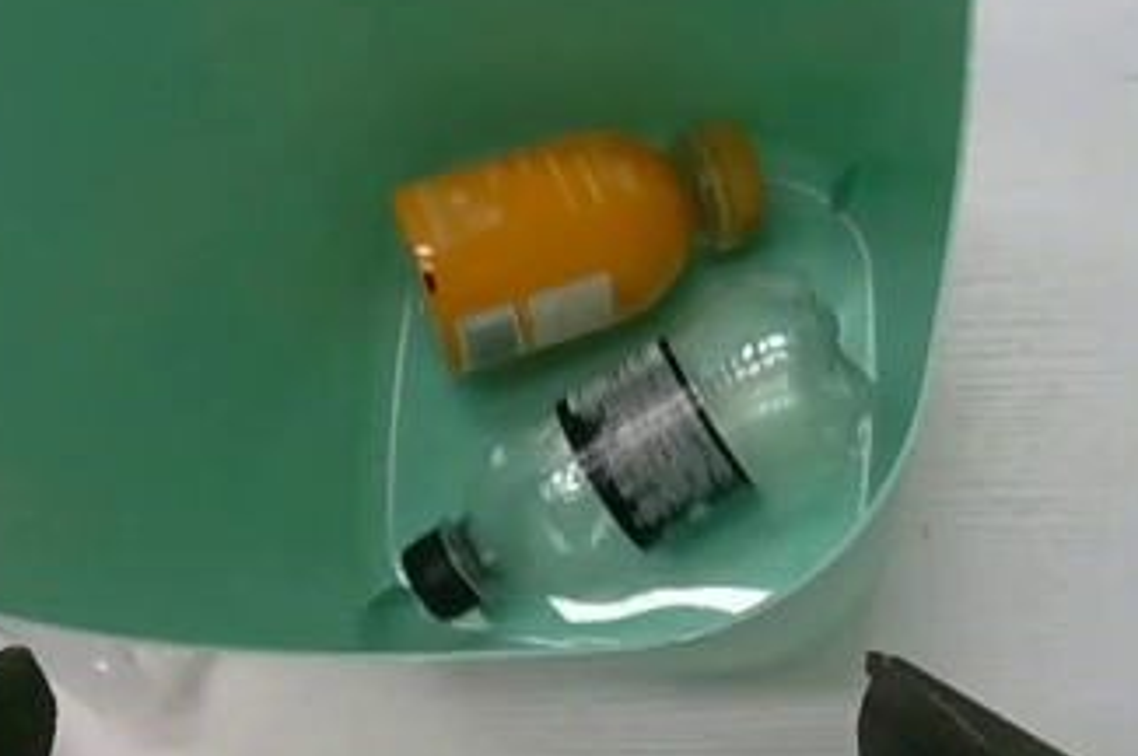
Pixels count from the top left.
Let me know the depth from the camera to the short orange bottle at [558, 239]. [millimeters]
Its depth is about 429 mm.

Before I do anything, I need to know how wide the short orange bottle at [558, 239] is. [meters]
0.062 m or so.

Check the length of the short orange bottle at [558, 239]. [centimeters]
About 11.6 cm, I think.

